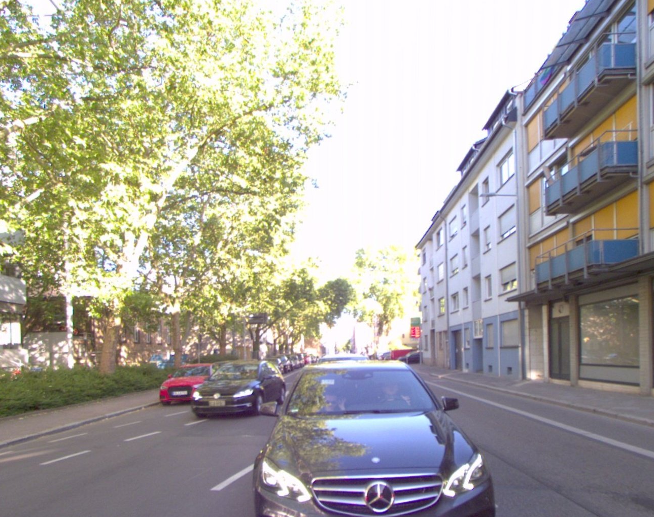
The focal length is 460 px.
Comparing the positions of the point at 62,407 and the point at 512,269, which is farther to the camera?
the point at 512,269

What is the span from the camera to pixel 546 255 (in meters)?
19.6

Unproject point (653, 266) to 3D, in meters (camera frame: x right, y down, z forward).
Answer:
(8.20, 0.24, 11.65)

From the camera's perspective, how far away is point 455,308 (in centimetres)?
3544

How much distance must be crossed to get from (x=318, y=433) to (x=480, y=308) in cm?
2607

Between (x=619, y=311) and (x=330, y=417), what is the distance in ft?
51.3

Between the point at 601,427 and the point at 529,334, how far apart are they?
38.1 feet

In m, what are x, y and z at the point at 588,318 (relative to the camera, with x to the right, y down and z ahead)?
(9.50, 2.20, 16.51)

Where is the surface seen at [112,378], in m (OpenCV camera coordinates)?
(-8.48, 4.77, 17.84)

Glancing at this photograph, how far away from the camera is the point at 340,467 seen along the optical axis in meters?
3.15

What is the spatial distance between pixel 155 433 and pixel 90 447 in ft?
5.35

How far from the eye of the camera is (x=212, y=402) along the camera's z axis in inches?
431

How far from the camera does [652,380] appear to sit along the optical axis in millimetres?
12263

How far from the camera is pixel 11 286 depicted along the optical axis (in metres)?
31.1

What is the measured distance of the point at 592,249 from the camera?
1330cm

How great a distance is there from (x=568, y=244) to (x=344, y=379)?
15.8m

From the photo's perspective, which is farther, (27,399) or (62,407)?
(62,407)

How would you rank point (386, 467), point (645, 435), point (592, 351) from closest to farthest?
point (386, 467)
point (645, 435)
point (592, 351)

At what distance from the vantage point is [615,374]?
1410 cm

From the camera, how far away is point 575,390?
15.7m

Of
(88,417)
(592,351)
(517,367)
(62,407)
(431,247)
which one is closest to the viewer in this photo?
(88,417)

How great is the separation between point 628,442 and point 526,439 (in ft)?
5.74

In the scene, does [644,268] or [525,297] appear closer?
[644,268]
